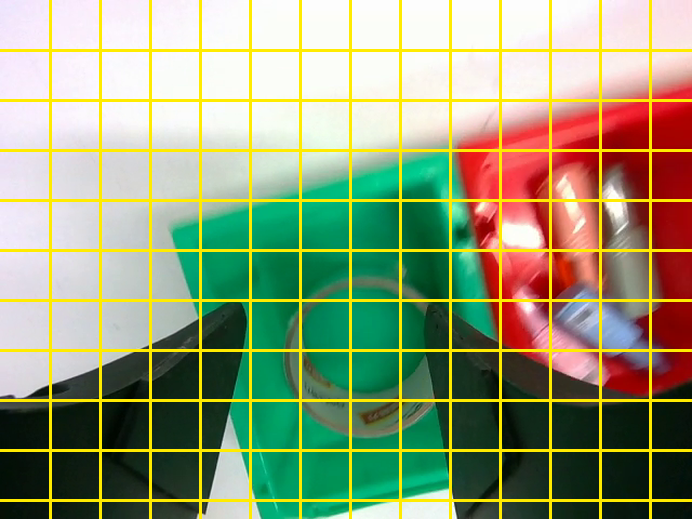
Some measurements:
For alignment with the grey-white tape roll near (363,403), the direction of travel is right.
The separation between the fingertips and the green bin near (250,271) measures 95 millimeters.
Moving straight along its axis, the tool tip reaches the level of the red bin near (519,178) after 106 millimeters.
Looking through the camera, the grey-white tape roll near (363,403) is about 246 millimeters away.
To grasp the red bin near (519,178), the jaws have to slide right.
